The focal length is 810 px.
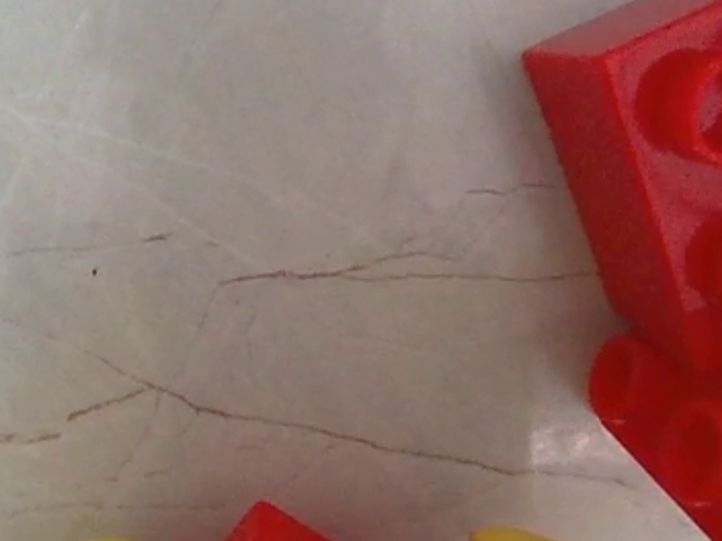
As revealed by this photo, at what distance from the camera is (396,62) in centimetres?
8.4

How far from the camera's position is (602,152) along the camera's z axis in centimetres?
7.7

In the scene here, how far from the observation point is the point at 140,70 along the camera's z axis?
0.080 meters

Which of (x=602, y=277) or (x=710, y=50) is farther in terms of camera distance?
(x=602, y=277)

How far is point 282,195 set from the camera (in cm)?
8.6

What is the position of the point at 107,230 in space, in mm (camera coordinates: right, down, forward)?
(-27, -4, 84)

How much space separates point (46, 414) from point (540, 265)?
5.8 cm

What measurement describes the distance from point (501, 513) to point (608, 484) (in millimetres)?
14

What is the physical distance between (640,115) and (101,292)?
2.21 inches

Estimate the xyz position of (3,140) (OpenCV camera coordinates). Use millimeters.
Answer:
(-37, -13, 79)

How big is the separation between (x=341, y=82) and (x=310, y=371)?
1.27 inches

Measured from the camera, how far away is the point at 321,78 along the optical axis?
8.3 centimetres

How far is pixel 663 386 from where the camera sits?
0.082 m

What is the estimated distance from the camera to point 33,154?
0.080 m

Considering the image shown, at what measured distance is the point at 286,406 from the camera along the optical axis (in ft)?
0.303

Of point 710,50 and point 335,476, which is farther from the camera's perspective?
point 335,476

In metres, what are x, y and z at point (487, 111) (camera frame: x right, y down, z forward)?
(0.013, -0.017, 0.086)

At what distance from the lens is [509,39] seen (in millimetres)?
85

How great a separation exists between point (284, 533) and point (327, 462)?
11 millimetres

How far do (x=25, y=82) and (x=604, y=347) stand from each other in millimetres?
68

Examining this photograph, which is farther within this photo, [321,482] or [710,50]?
[321,482]
